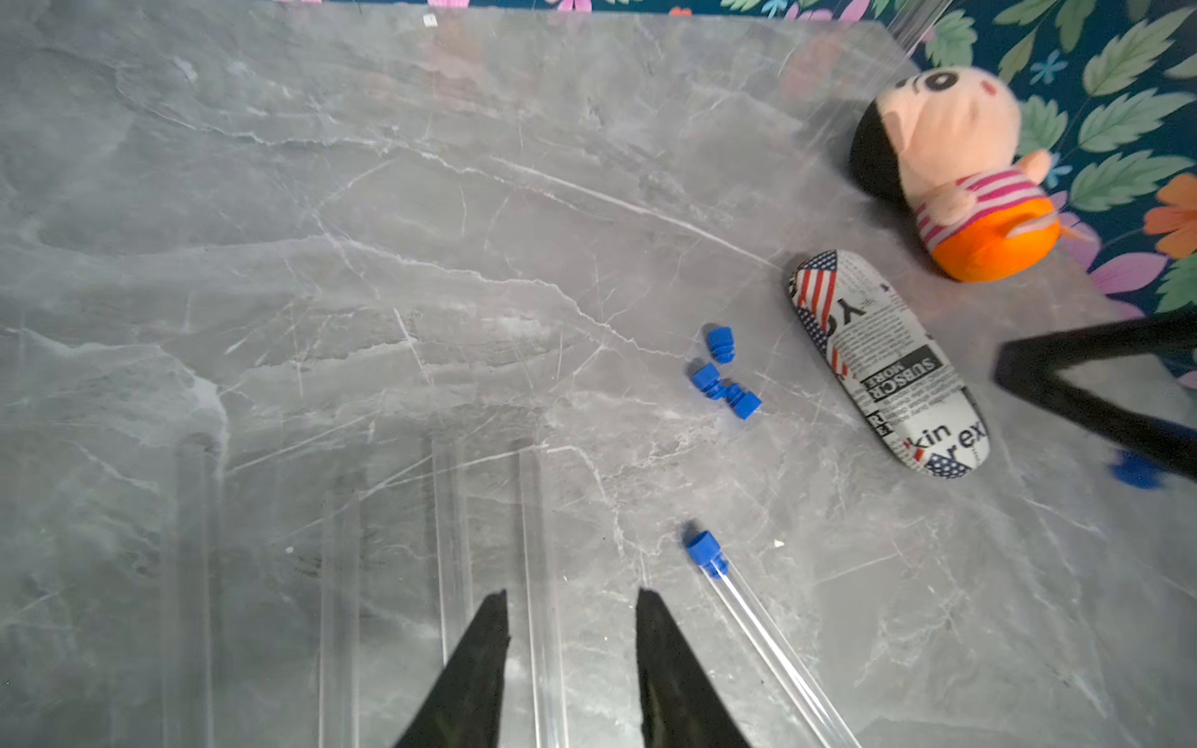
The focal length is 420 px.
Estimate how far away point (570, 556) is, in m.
0.218
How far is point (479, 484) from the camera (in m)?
0.223
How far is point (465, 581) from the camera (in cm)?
20.4
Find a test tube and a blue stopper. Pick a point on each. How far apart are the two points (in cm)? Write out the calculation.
Test tube: pixel (800, 687), depth: about 21.5 cm
Blue stopper: pixel (704, 549), depth: about 22.0 cm
Difference across the image: about 8.1 cm
Depth difference = 22.0 - 21.5 = 0.5 cm
Distance = sqrt(difference across the image^2 + depth difference^2) = sqrt(8.1^2 + 0.5^2) = 8.1 cm
